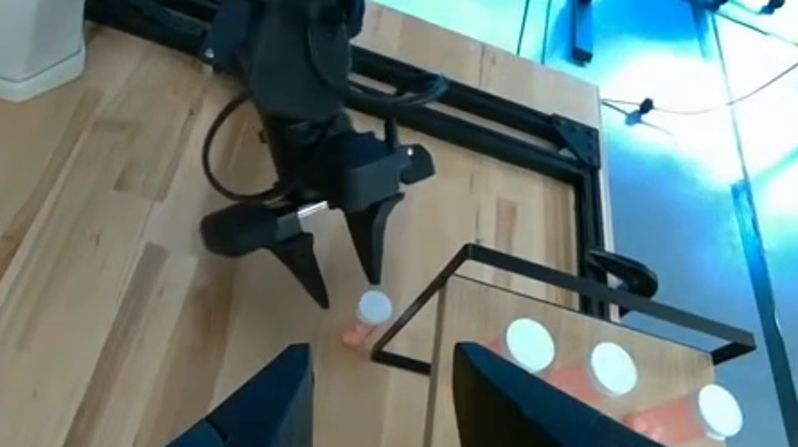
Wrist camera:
> To close the sideways distance to the round white cap @ (718, 408), should the arm shift right or left as seen by the wrist camera?
Right.
> If the pink bottle @ (599, 379) were pushed sideways toward the image's middle, would it go left or right?
Left.
> Relative to the gripper in the camera image, which side does the round white cap @ (718, 408) leave unoccupied, left or right?
Left.
